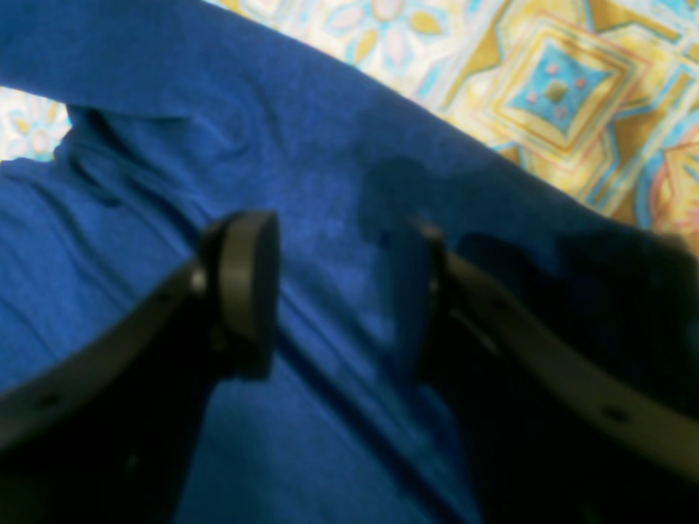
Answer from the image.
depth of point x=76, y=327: 26.1 cm.
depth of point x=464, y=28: 18.8 cm.
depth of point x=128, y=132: 24.2 cm.
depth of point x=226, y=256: 8.7 cm.
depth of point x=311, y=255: 20.9 cm.
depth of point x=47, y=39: 26.2 cm.
